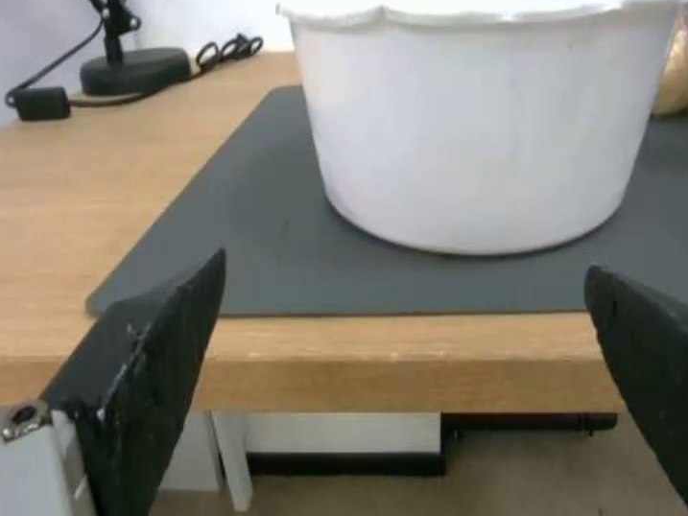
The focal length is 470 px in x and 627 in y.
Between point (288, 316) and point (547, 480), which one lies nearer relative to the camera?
point (288, 316)

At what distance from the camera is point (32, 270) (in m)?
0.292

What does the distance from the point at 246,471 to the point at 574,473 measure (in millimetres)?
779

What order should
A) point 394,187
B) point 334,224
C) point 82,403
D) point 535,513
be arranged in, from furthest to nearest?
point 535,513, point 334,224, point 394,187, point 82,403

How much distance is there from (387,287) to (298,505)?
958mm

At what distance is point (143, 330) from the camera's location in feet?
0.303

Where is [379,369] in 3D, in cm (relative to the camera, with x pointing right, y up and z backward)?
(1.7, -3.9, -21.4)

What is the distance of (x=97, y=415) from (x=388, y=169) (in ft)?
0.588

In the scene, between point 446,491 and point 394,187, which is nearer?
point 394,187

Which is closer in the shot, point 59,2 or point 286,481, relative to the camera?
point 59,2

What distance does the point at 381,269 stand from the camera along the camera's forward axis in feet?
0.830

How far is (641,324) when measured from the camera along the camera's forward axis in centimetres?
10.0

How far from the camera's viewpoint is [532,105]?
8.19 inches

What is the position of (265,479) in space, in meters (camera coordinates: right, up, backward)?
(-0.194, -0.411, -1.152)

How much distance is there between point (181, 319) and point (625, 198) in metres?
0.284

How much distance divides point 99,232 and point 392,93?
0.222m

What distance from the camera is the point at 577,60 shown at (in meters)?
0.201

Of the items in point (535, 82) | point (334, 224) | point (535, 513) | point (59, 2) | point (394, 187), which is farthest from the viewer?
point (535, 513)

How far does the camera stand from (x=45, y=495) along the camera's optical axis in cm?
6.7

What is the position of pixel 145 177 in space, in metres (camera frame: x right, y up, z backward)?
(-0.161, 0.049, -0.390)

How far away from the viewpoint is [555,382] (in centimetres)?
20.5

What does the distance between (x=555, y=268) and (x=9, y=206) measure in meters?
0.392

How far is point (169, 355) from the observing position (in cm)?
9.8
